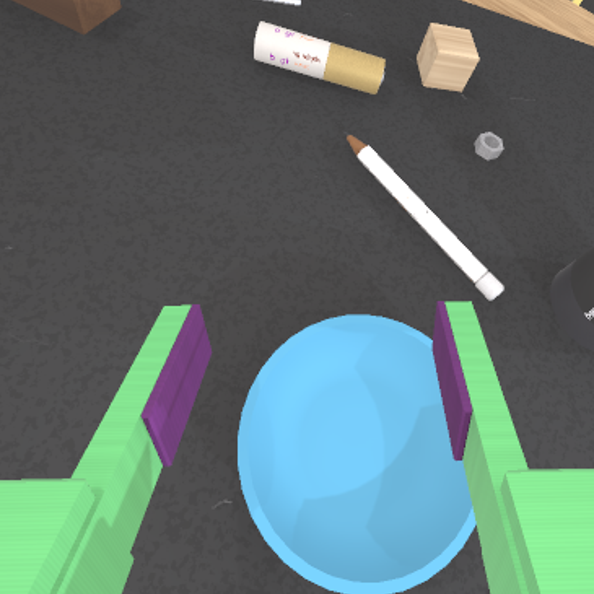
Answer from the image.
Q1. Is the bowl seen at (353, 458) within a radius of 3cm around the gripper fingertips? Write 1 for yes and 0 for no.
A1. 0

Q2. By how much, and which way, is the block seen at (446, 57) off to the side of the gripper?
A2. 5.9cm right

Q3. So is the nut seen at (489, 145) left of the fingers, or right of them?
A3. Right

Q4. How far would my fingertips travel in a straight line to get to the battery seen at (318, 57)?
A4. About 15.8cm

